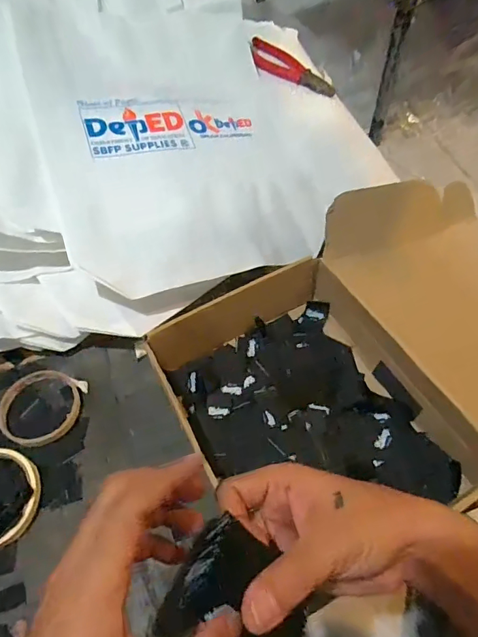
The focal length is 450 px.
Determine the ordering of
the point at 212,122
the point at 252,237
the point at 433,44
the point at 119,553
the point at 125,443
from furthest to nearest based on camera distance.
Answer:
the point at 433,44
the point at 212,122
the point at 252,237
the point at 125,443
the point at 119,553

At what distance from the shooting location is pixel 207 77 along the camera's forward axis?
0.63 metres

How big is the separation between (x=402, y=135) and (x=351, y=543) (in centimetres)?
122.8

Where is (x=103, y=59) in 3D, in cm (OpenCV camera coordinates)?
(-18.1, -34.7, 59.9)

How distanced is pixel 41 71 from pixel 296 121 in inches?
13.40

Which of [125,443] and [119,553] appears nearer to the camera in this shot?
[119,553]

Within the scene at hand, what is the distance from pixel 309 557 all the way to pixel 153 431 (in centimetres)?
25.0

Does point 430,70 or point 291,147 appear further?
point 430,70

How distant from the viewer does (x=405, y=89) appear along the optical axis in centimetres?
128.3

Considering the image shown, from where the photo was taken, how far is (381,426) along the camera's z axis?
440mm

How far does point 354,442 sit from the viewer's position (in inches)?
16.90

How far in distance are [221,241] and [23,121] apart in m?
0.27

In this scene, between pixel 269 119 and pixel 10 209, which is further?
pixel 269 119

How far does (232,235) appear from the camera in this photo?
52.5 cm

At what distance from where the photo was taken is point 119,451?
0.45 meters

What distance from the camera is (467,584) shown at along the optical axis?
0.26 metres

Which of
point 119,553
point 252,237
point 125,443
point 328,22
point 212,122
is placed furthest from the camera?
point 328,22

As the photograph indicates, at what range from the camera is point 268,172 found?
586mm

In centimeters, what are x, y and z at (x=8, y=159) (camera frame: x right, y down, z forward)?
(-25.6, -17.7, 49.7)

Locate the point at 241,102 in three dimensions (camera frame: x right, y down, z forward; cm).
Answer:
(0.4, -30.0, 62.4)

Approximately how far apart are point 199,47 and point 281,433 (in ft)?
1.80

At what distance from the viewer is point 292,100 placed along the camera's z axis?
658 mm
